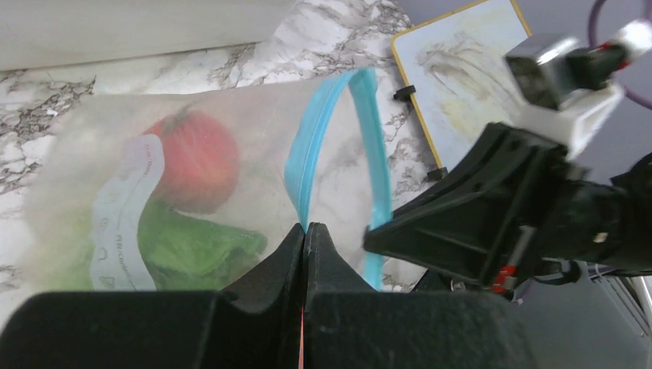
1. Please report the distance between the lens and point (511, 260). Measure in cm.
Approximately 21.4 centimetres.
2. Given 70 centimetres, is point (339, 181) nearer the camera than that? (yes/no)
Yes.
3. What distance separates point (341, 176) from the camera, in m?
Approximately 0.482 metres.
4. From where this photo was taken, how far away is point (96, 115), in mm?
Approximately 343 millimetres.
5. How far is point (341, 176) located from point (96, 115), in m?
Approximately 0.291 metres.
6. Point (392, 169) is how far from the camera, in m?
Approximately 0.538 metres.
